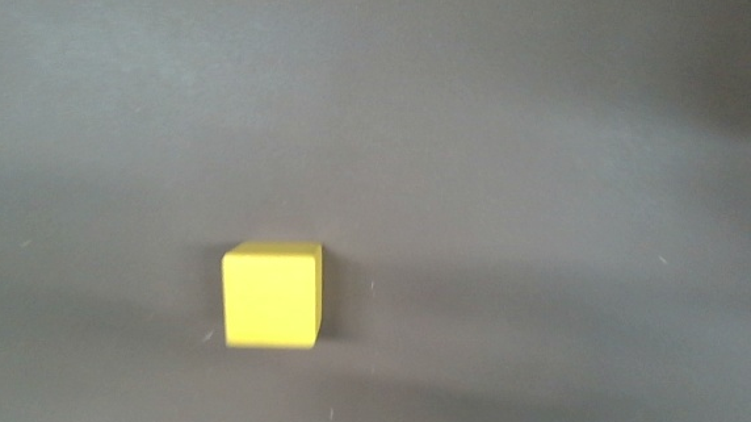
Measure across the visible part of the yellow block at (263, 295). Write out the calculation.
Physical size ≈ 5.1 cm
Edges: (223, 295), (321, 295)
Size in the image = 321 − 223 = 98 px
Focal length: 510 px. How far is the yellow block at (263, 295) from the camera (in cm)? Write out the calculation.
Distance from the camera = focal length × physical size / size in the image = 510 × 5.1 / 98 = 26.5 cm
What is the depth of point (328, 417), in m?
0.337
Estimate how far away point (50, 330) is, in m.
0.334
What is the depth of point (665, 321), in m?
0.308
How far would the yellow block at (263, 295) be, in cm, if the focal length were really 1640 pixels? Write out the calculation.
Distance from the camera = focal length × physical size / size in the image = 1640 × 5.1 / 98 = 85.3 cm
